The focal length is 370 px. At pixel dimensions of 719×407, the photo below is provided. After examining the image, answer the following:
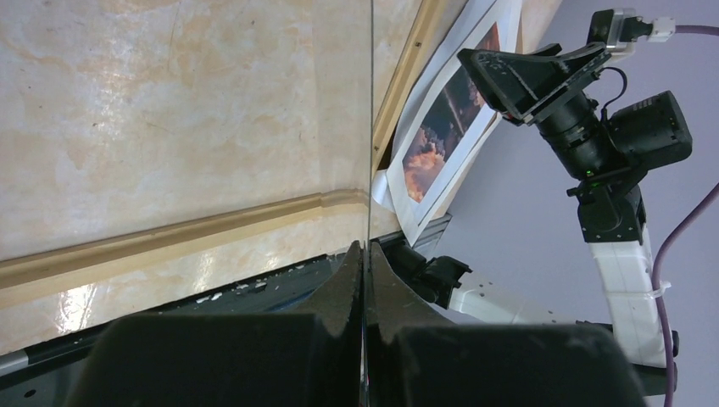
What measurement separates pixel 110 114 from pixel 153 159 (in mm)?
42

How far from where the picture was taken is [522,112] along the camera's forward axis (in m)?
0.38

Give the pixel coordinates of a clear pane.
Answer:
[365,127]

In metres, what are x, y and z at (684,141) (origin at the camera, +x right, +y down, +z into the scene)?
(0.319, -0.062, 0.362)

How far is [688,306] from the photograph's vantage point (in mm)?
736

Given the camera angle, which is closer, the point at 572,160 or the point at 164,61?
the point at 164,61

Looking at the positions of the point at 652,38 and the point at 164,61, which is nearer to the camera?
the point at 164,61

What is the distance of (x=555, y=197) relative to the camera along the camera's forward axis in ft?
2.79

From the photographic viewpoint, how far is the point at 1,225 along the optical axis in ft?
0.63

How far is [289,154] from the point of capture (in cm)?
34.4

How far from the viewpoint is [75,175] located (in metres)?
0.21

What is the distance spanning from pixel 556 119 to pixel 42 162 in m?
0.44

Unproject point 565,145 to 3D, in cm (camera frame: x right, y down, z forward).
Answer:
(22.8, -6.6, 41.4)

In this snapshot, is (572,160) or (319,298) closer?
(319,298)

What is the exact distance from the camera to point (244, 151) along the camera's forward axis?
0.30 meters

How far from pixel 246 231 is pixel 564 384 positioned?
0.33 meters

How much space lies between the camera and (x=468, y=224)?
3.172 ft

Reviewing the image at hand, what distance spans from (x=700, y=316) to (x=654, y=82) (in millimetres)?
480
